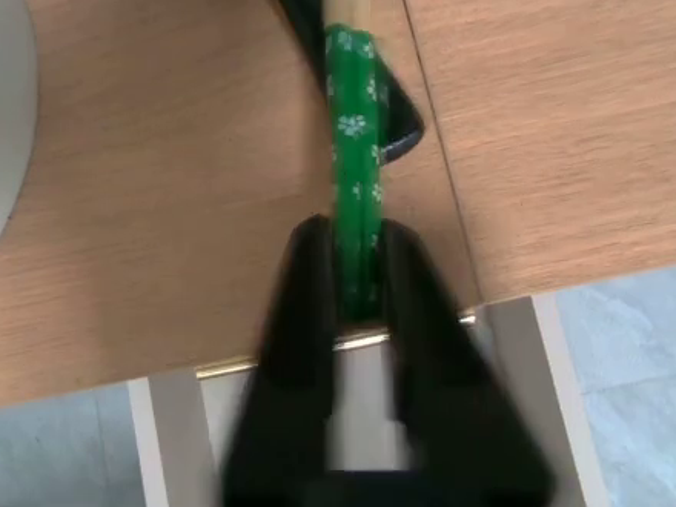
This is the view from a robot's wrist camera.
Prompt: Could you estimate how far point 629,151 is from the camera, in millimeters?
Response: Roughly 128 millimeters.

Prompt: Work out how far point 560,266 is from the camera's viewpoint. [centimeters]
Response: Roughly 12.6 centimeters.

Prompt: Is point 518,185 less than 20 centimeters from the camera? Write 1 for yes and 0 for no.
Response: 1

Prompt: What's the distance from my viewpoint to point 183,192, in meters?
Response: Roughly 0.137 meters.

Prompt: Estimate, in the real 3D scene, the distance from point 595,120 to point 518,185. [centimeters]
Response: Roughly 2.6 centimeters.

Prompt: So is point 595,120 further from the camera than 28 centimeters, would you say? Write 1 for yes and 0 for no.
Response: 0

